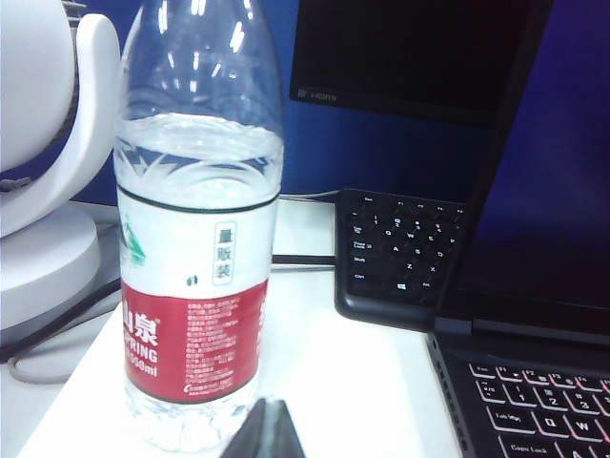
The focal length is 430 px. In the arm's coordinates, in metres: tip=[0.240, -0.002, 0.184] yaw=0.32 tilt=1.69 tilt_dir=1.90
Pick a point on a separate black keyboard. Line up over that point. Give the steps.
Separate black keyboard: pixel (396, 240)
Spot straight below the gripper: below the image
Gap right in the image ≈ 0.086 m
Gap up in the image ≈ 0.260 m
Image right, in the arm's axes = (cos(yaw), sin(yaw)) = (cos(0.32), sin(0.32)) = (0.949, 0.315)
Image up, in the arm's axes = (-sin(yaw), cos(yaw)) = (-0.315, 0.949)
Move = gap right × image right + gap up × image up = 0.086 × (0.949, 0.315) + 0.260 × (-0.315, 0.949) = (0.000, 0.274) m
New position = tip + move = (0.240, -0.002) + (0.000, 0.274) = (0.240, 0.272) m
Distance to move = √(0.000² + 0.274²) = 0.274 m
Lined up to begin with (within 0.02 m)? 0.274 ≥ 0.02, so no
